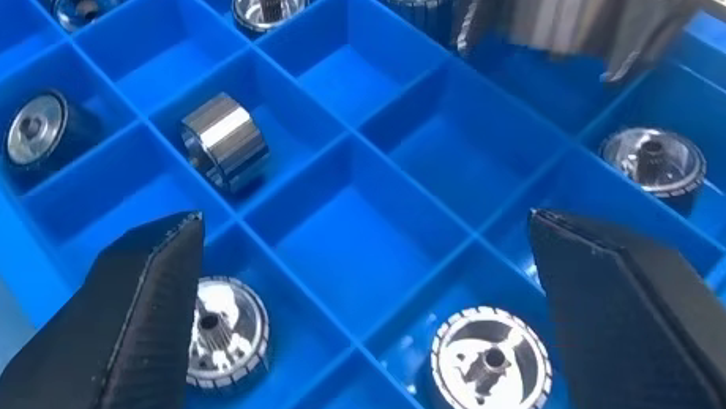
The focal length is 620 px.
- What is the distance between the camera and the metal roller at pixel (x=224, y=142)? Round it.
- 22 cm
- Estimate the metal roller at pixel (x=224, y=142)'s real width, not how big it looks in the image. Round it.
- 3 cm
